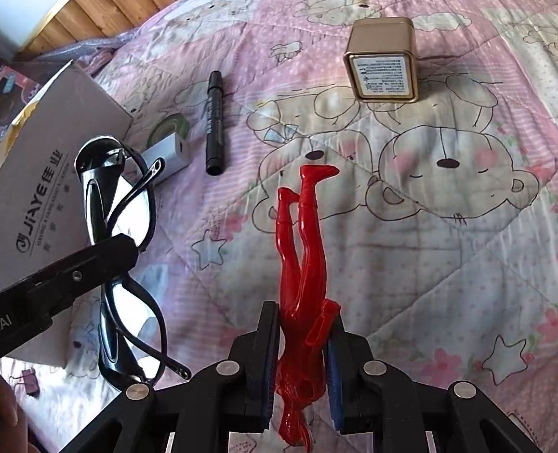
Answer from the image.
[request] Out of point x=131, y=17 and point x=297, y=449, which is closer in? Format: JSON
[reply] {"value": "point x=297, y=449"}
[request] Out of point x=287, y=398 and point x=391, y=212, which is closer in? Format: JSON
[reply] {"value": "point x=287, y=398"}
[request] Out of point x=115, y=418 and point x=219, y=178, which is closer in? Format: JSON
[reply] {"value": "point x=115, y=418"}
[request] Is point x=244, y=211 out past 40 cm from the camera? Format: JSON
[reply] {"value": false}
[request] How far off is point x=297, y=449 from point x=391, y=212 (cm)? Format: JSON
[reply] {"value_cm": 14.0}
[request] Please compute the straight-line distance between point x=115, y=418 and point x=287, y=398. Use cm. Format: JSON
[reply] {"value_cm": 6.7}
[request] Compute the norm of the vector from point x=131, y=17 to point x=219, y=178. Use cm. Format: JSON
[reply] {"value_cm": 64.4}
